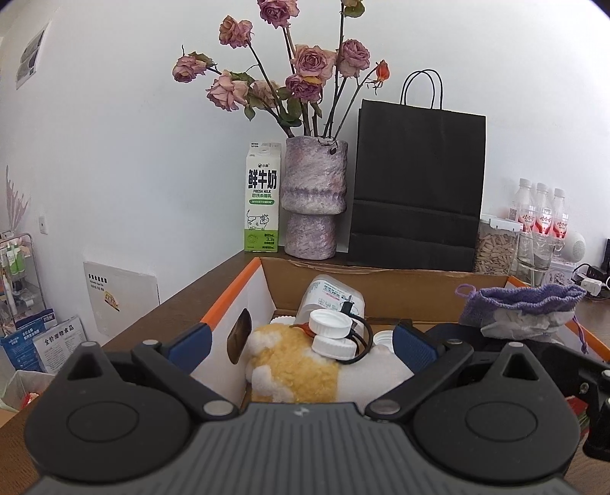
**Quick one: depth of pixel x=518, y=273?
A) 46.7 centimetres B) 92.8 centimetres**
A)

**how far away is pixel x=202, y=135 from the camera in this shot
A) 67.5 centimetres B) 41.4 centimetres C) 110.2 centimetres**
A)

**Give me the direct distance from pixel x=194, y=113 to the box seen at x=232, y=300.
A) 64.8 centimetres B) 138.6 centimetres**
A)

